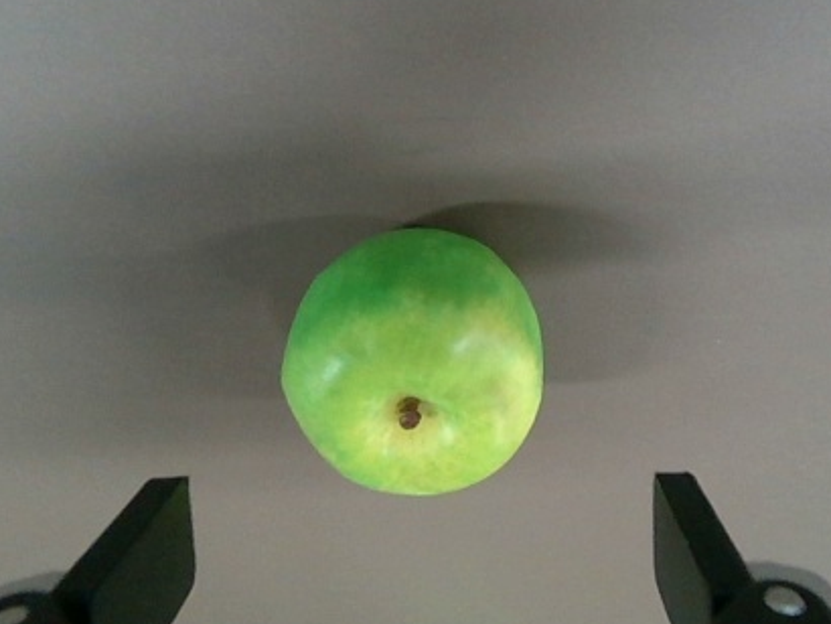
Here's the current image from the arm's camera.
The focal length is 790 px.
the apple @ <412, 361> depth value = 22.3 cm.
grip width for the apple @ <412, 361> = 8.2 cm.
